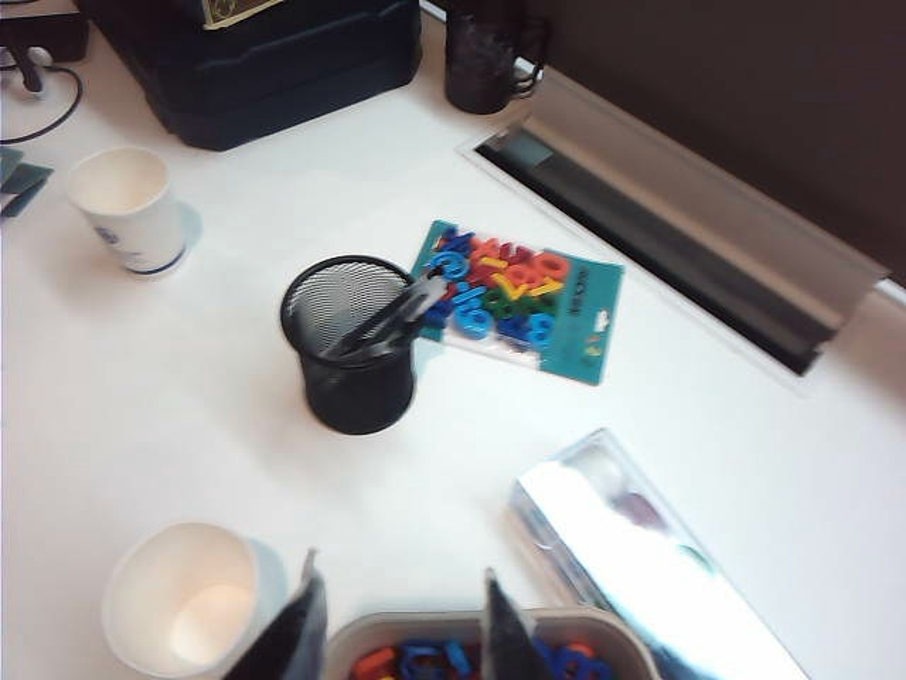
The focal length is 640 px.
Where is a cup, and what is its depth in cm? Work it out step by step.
Position in the image: (118, 187)
Edge pixels: (99, 235), (169, 180)
Size in pixels = √((169 − 99)² + (235 − 180)²) = 89 px
Actual size ≈ 6.4 cm
Distance = focal length × actual size ÷ size in pixels = 640 × 6.4 ÷ 89 = 46.0 cm
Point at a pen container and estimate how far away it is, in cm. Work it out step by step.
Position in the image: (357, 395)
Edge pixels: (340, 257), (364, 432)
Size in pixels = √((364 − 340)² + (432 − 257)²) = 177 px
Actual size ≈ 12.5 cm
Distance = focal length × actual size ÷ size in pixels = 640 × 12.5 ÷ 177 = 45.2 cm
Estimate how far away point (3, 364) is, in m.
0.48
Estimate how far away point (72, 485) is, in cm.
42.9
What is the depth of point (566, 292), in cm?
55.4
